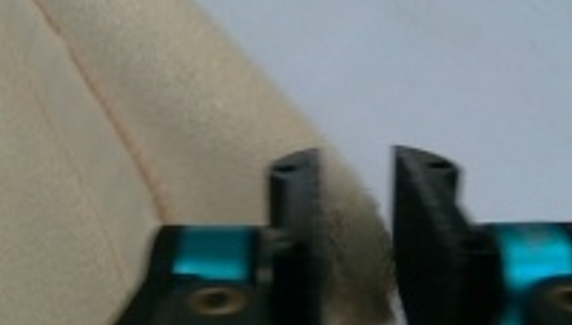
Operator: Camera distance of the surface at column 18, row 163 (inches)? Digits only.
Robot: 8.6
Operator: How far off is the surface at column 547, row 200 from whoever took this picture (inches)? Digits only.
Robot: 8.8
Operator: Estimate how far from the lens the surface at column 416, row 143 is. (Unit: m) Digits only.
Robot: 0.232
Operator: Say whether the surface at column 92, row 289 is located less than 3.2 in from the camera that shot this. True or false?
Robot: False.
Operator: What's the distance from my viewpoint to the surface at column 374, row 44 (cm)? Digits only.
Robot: 25.2
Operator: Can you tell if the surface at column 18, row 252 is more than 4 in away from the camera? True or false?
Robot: True.
